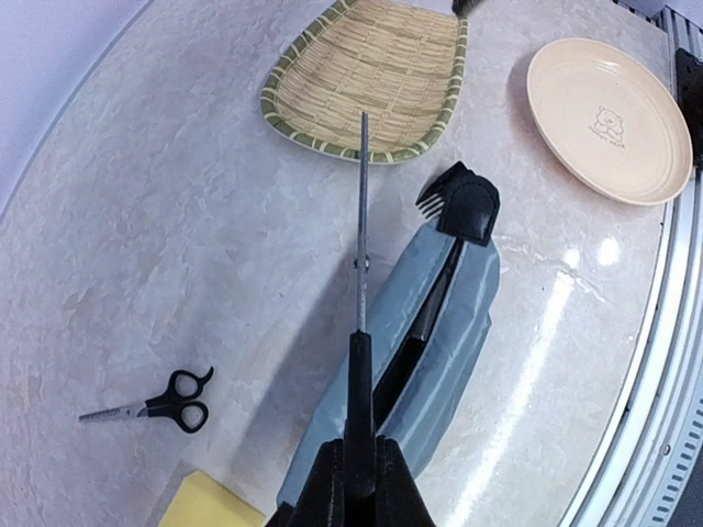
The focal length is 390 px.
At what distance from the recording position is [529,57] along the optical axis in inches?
13.79

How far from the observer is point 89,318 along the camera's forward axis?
0.319 meters

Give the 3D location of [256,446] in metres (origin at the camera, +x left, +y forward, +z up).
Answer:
(0.077, 0.282, -0.146)

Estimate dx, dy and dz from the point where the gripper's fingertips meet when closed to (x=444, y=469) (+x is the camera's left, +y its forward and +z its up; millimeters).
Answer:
(-70, 174, -109)

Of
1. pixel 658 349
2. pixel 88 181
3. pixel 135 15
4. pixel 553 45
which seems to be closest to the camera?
pixel 658 349

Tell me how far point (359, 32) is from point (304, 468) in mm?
384

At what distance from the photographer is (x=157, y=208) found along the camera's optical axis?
0.339m

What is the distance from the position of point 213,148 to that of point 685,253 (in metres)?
0.482

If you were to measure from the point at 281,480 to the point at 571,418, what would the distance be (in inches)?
9.50

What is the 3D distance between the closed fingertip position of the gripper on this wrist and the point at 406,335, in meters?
0.121

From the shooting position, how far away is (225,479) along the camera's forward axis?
0.277m

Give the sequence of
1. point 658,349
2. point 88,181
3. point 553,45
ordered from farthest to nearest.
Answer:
1. point 88,181
2. point 553,45
3. point 658,349

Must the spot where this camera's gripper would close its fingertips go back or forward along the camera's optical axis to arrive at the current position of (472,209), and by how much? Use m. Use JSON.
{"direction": "forward", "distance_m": 0.116}

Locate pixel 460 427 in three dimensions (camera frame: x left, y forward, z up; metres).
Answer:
(-0.084, 0.275, -0.126)

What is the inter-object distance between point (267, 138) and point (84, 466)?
0.374 metres

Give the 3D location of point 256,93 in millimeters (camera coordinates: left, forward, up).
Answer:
(98, 361, 173)

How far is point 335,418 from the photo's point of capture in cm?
20.4

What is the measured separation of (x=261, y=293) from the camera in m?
0.311

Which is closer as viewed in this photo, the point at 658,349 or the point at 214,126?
the point at 658,349

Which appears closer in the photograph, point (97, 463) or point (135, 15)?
point (97, 463)

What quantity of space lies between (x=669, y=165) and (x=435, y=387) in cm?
34.9

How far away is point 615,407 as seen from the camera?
0.264 m

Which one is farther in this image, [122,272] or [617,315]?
[122,272]

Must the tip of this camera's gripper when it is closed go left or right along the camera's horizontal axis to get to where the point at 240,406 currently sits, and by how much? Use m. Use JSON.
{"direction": "left", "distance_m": 0.092}

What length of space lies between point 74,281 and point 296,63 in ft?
1.030

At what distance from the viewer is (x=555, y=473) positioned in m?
0.257

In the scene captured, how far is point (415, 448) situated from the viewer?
196 mm
